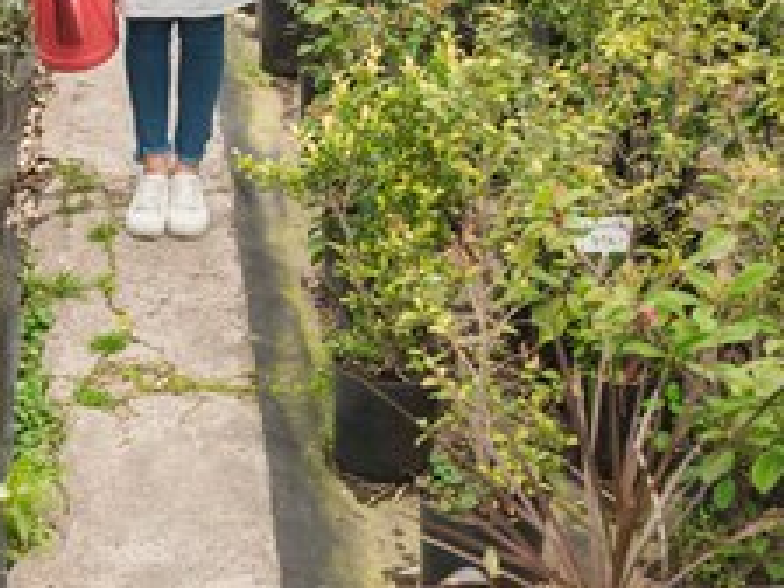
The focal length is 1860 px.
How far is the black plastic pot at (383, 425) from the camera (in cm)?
385.5
